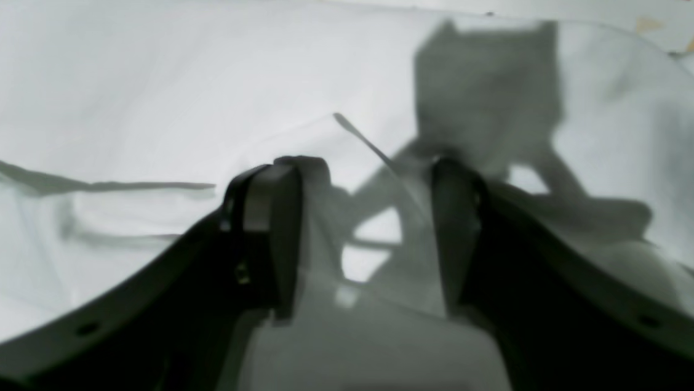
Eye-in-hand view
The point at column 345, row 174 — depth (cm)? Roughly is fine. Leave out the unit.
11
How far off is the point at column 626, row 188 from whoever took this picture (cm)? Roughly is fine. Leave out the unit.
10
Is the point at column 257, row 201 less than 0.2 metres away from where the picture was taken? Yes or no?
yes
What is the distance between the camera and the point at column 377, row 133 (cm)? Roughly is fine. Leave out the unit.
11
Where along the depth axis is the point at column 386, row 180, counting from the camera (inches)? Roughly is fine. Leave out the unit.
4
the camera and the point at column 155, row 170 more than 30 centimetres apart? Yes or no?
no
